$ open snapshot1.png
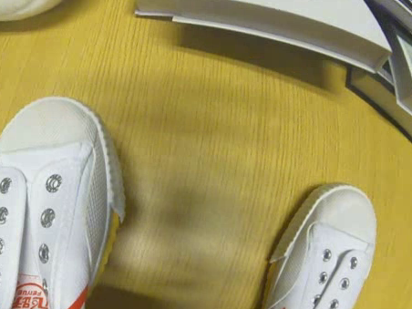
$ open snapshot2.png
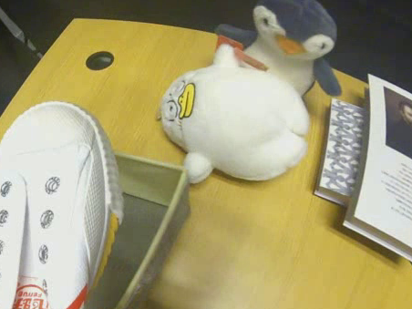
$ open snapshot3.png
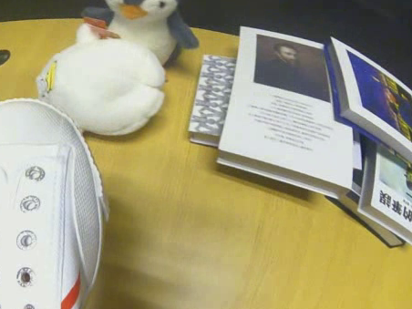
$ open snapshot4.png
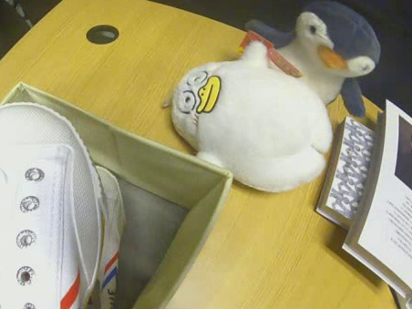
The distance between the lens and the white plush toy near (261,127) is 306 mm.
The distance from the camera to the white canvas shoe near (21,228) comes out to 99 mm.
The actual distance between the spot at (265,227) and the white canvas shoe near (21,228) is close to 329 mm.
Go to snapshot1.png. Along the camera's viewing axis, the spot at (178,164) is 255 mm out.
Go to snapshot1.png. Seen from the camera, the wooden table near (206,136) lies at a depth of 267 mm.
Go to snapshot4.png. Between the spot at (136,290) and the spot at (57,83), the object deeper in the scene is the spot at (57,83).
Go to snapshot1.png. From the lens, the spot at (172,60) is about 286 mm away.
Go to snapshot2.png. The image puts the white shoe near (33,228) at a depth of 116 mm.
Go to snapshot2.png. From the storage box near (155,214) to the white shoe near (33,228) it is 276 mm.
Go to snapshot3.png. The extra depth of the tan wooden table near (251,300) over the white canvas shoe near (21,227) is 248 mm.
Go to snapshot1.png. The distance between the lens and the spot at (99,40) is 283 mm.
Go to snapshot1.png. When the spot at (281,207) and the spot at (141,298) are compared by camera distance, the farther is the spot at (281,207).
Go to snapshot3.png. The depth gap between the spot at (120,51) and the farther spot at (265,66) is 71 mm.
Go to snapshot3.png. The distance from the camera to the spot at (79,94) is 338 mm.
